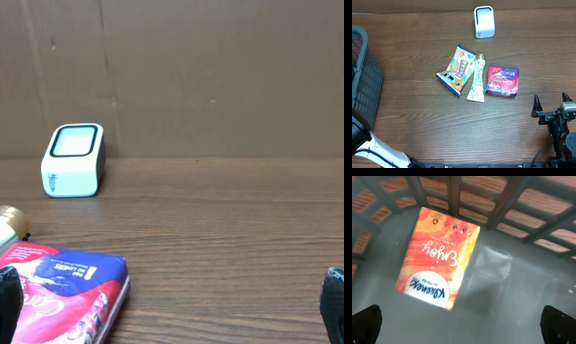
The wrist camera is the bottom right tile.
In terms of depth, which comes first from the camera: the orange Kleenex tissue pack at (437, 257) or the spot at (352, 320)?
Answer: the spot at (352, 320)
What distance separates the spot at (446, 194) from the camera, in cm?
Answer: approx. 11 cm
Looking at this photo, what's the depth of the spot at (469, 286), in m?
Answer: approx. 0.15 m
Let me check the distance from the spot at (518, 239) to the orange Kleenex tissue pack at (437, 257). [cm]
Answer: approx. 8 cm
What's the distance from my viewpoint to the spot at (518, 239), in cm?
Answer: approx. 14 cm
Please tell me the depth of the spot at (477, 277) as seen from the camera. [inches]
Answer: approx. 6 in
